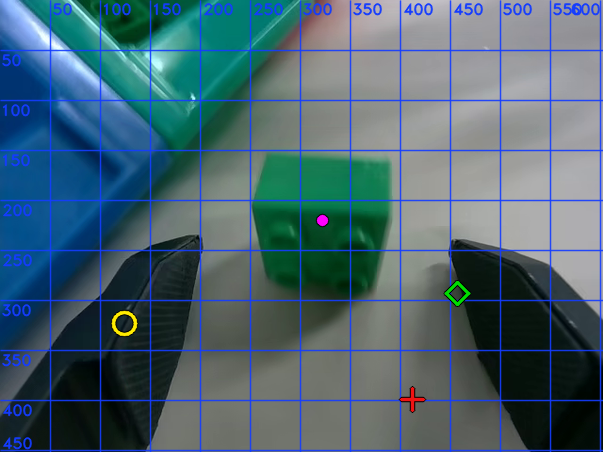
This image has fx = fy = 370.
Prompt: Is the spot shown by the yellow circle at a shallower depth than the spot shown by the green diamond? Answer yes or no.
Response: Yes.

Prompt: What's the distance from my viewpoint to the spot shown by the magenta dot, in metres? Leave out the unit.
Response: 0.091

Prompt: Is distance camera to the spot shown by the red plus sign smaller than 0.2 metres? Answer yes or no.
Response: Yes.

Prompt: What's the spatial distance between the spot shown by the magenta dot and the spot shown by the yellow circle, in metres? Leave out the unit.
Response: 0.049

